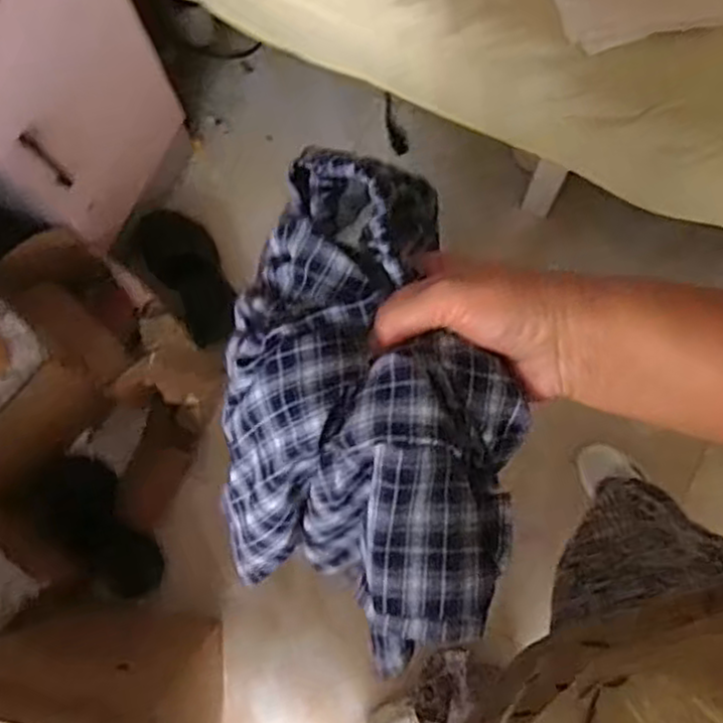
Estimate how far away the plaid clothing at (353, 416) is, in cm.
37.3
